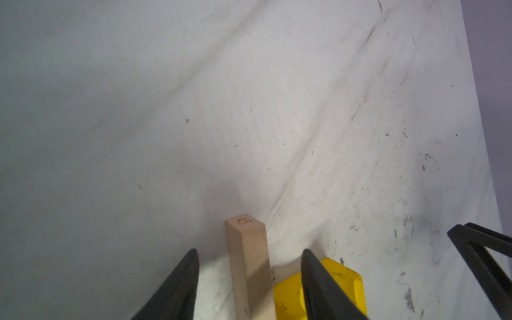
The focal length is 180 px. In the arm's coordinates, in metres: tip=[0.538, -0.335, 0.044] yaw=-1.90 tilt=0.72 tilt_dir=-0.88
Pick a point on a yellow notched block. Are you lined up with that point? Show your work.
Yellow notched block: pixel (288, 294)
Spot straight below the gripper: (250, 261)
Offset right in the picture ≈ 0.032 m
Offset up in the picture ≈ -0.027 m
Picture right, in the arm's axes = (cos(yaw), sin(yaw)) = (cos(-1.90), sin(-1.90)) = (-0.323, -0.946)
Picture up, in the arm's axes = (-sin(yaw), cos(yaw)) = (0.946, -0.323)
Move = offset right × picture right + offset up × picture up = 0.032 × (-0.323, -0.946) + (-0.027) × (0.946, -0.323) = (-0.036, -0.022) m
Goal = tip + move = (0.538, -0.335) + (-0.036, -0.022) = (0.502, -0.357) m
Distance to move = √((-0.036)² + (-0.022)²) = 0.042 m
Lined up (within 0.02 m)? 0.042 ≥ 0.02, so no
